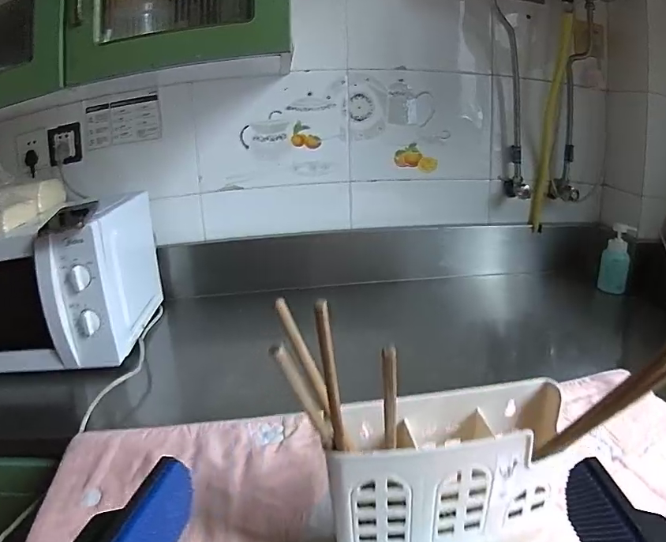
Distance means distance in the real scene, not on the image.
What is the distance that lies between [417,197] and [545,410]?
79.0 centimetres

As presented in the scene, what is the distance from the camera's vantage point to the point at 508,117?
41.75 inches

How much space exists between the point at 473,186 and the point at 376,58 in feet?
1.219

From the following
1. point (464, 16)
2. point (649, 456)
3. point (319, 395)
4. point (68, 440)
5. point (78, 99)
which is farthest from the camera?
point (464, 16)

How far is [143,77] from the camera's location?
0.745m

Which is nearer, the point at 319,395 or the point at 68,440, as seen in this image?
the point at 319,395

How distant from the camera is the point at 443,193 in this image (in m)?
1.106

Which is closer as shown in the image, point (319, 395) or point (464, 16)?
point (319, 395)

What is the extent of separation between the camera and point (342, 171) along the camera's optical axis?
1071 mm

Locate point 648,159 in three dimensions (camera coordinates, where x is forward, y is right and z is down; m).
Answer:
(0.949, 0.725, -0.283)

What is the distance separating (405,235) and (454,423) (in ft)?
2.502

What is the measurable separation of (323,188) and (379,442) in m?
0.779

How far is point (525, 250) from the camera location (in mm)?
1143

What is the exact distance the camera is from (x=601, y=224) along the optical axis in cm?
112.4

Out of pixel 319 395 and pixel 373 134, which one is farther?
pixel 373 134

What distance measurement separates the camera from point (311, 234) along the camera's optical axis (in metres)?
1.087

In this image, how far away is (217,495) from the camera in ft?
1.503

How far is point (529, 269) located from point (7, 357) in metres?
1.179

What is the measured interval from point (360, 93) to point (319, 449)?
77.3cm

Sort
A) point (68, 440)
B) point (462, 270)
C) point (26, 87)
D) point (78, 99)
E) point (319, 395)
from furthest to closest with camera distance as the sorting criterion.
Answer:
1. point (462, 270)
2. point (78, 99)
3. point (26, 87)
4. point (68, 440)
5. point (319, 395)

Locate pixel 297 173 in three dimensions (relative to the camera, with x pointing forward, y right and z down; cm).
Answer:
(106.1, -7.9, -21.5)

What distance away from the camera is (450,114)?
3.448 ft

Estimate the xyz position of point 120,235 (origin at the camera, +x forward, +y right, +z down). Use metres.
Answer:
(0.792, -0.371, -0.068)
